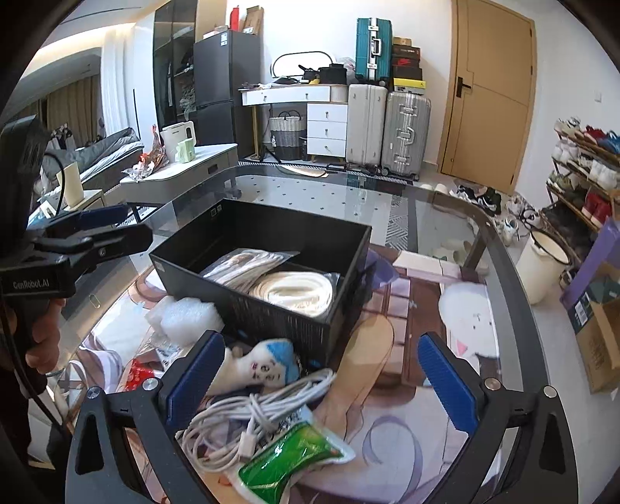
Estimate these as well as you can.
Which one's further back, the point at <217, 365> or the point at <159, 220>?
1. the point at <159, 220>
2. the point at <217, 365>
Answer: 1
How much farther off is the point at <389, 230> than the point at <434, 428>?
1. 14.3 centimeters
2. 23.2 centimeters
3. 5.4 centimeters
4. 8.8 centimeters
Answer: 2
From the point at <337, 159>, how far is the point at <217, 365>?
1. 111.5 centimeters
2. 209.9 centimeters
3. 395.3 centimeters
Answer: 2
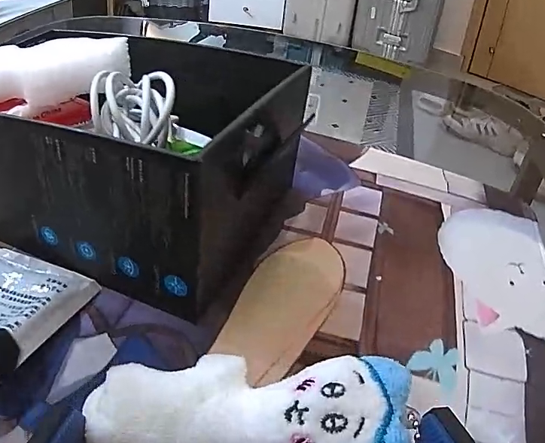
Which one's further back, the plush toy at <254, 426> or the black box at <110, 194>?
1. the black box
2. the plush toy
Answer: 1
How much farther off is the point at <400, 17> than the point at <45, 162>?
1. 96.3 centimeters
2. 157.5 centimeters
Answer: 2
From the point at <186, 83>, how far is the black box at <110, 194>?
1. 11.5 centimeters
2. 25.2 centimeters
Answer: 1
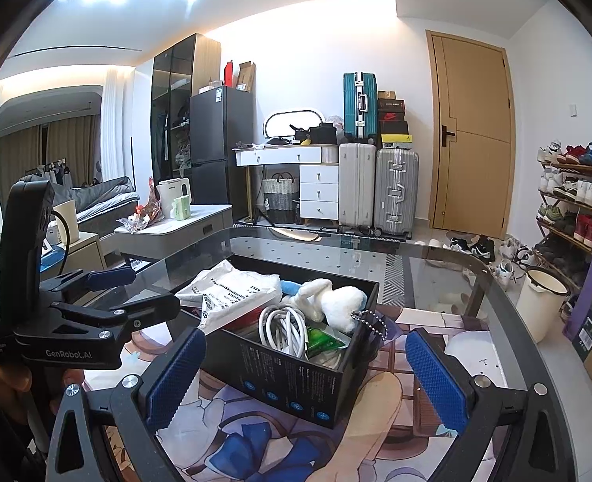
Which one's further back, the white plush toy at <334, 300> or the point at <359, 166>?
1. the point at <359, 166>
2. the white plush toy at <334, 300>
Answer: 1
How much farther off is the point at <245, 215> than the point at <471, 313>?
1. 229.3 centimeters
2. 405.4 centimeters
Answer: 1
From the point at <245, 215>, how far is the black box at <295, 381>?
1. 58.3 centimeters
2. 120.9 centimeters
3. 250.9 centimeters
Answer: 3
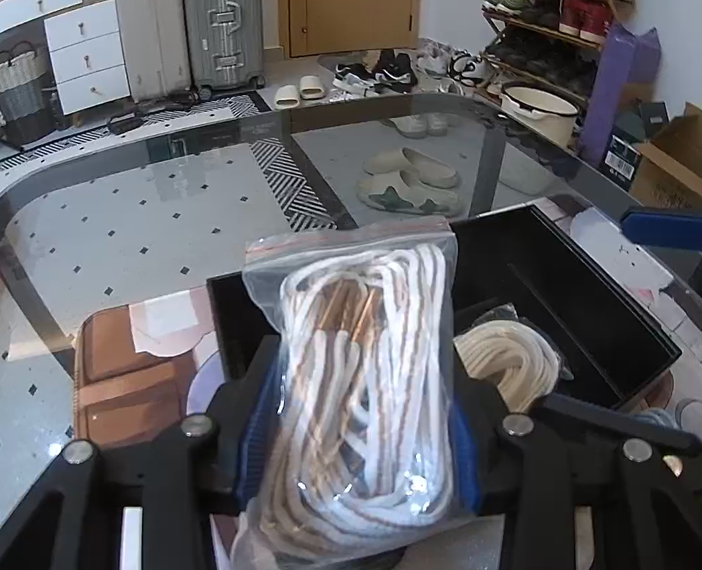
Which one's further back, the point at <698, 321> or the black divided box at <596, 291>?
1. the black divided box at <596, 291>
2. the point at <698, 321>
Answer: 2
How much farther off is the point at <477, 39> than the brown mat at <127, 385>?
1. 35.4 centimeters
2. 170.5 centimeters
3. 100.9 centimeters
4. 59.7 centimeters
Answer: 2
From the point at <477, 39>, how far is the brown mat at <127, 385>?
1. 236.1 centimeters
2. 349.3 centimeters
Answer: 1
